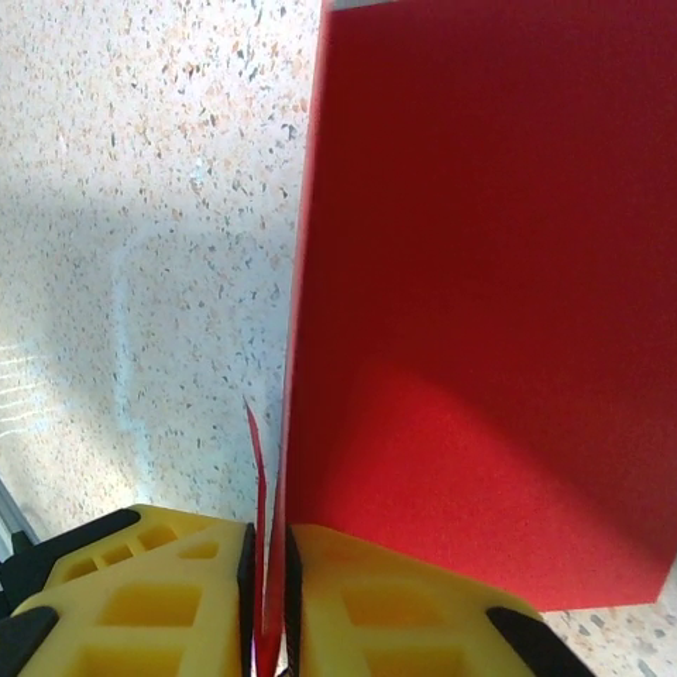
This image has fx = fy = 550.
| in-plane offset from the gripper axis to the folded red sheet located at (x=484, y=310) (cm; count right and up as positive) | +3.9, +3.3 |
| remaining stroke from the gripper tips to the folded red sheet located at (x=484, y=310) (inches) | 1.0 |
